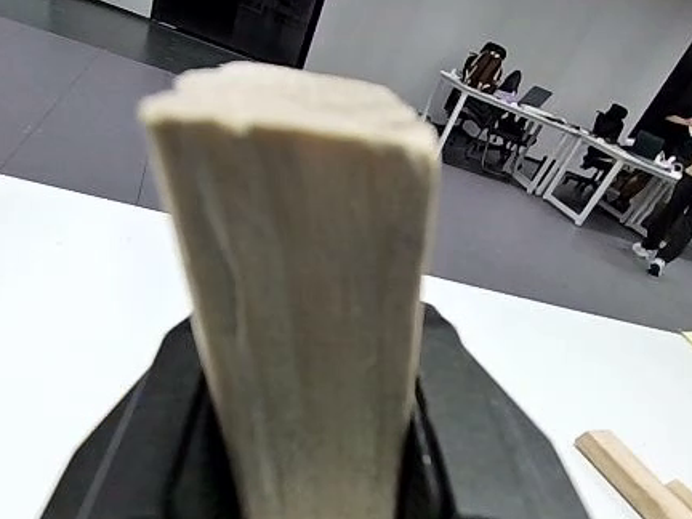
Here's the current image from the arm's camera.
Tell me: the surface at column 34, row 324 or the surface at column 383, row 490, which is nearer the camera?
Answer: The surface at column 383, row 490 is the nearer one.
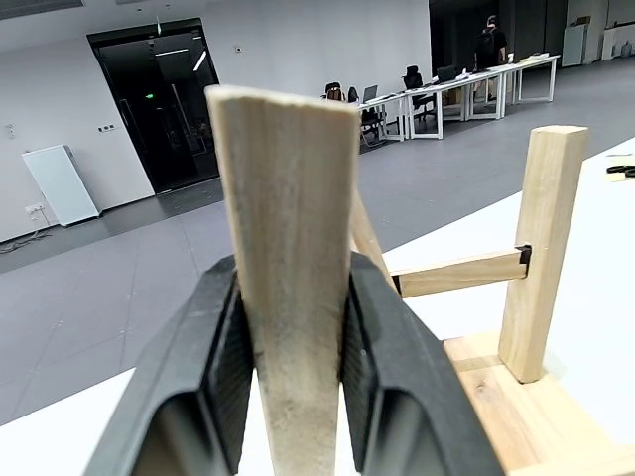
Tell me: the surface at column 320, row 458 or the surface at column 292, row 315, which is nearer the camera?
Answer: The surface at column 292, row 315 is the nearer one.
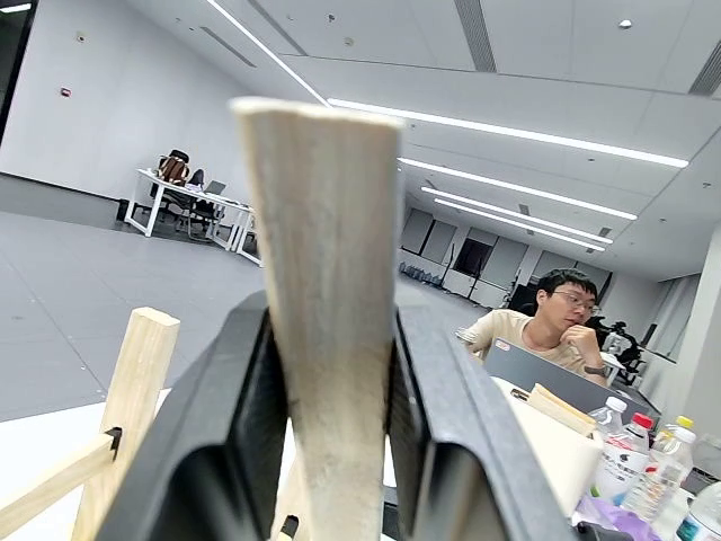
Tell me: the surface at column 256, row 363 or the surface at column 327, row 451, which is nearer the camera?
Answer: The surface at column 256, row 363 is the nearer one.
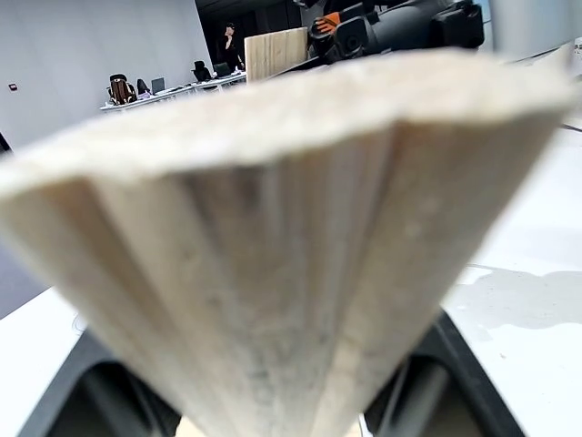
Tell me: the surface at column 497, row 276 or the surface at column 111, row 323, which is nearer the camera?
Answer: The surface at column 111, row 323 is the nearer one.
